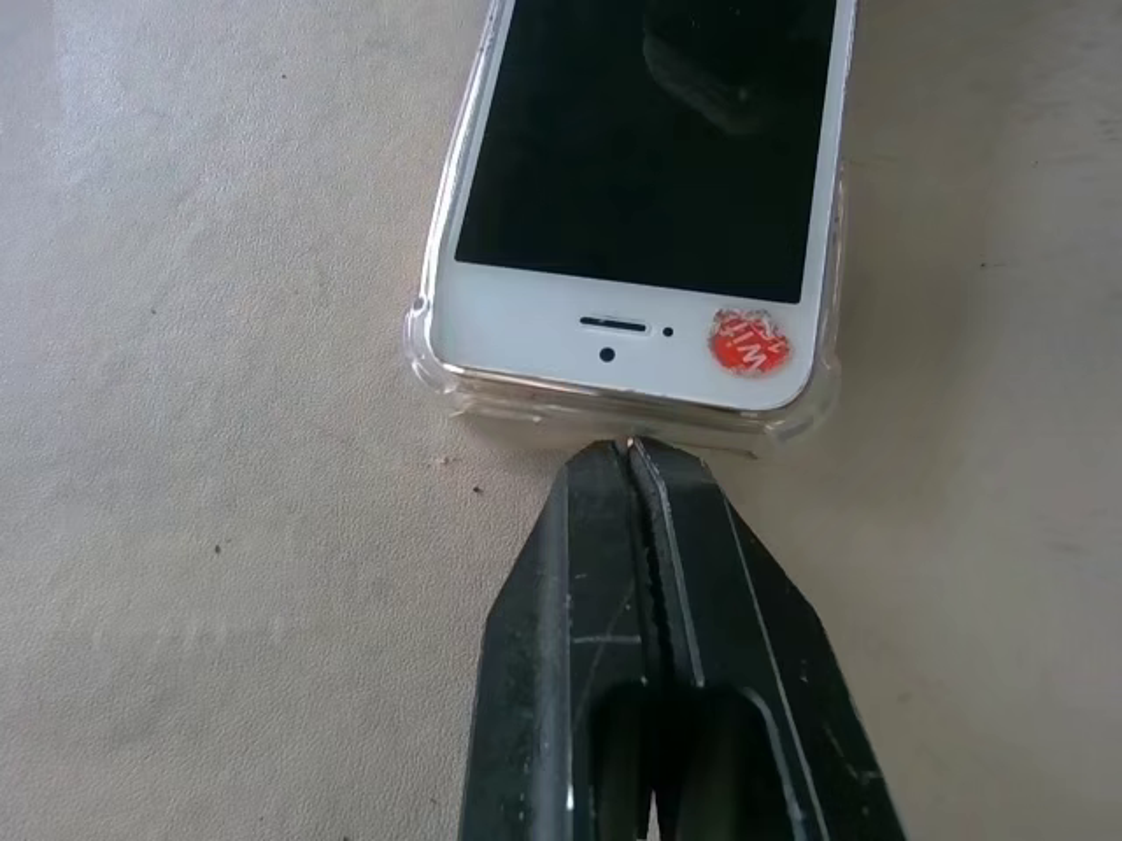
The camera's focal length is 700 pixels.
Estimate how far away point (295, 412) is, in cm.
11.6
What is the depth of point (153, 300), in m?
0.13
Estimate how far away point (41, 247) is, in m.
0.13
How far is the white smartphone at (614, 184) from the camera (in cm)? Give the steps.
True size ≈ 5.9 cm
Edges: (451, 167), (834, 209)
Apparent size = sqrt((834 - 451)^2 + (209 - 167)^2) = 385 px
Distance from the camera = focal length * true size / apparent size = 700 * 5.9 / 385 = 10.7 cm
